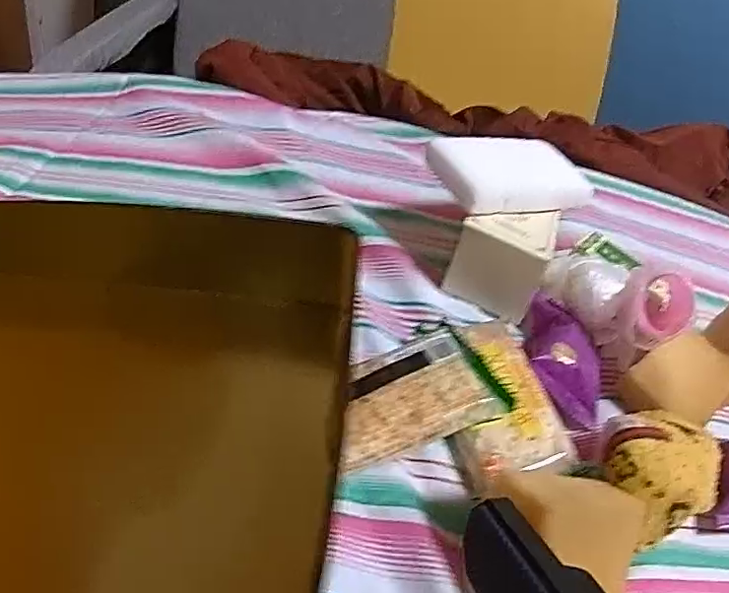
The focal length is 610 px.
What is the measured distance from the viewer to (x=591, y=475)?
0.810 feet

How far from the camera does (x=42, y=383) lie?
0.267 m

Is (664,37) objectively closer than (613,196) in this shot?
No

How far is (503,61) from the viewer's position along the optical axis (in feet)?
3.140

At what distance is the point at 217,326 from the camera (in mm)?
313

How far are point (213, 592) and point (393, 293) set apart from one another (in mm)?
196

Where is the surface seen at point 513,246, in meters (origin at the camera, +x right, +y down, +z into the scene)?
(0.081, -0.027, 0.320)

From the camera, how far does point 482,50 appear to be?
95.1cm

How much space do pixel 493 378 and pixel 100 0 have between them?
1132 mm

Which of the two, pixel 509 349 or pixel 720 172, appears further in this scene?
pixel 720 172

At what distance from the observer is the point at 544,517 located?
0.193m

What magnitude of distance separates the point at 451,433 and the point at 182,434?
0.124 meters

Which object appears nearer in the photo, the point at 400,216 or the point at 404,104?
the point at 400,216

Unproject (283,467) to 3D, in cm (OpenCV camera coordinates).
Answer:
(-3.4, 7.4, 25.5)

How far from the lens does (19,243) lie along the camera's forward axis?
0.966 ft

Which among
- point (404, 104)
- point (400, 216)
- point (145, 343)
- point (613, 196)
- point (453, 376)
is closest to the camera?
point (453, 376)

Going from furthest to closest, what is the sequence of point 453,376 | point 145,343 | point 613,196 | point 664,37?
point 664,37, point 613,196, point 145,343, point 453,376

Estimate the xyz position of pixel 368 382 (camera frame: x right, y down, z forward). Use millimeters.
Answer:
(2, 38, 270)

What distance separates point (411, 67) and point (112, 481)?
2.938ft

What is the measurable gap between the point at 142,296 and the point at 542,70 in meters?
0.866

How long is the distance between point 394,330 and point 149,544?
0.169 metres

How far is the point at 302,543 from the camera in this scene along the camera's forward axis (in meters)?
0.229

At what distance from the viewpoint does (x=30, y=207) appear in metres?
0.280
